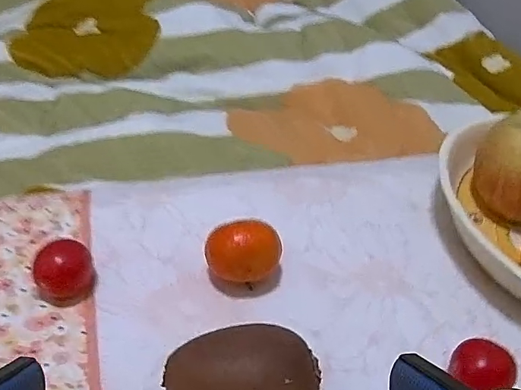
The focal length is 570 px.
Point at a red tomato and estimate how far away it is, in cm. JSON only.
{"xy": [64, 274], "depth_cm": 27.9}
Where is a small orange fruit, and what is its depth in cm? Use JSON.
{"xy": [241, 250], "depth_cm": 28.2}
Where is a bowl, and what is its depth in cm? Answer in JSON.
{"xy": [460, 143], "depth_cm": 35.2}
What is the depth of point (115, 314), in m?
0.284
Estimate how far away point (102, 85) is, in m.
0.815
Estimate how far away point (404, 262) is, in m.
0.312
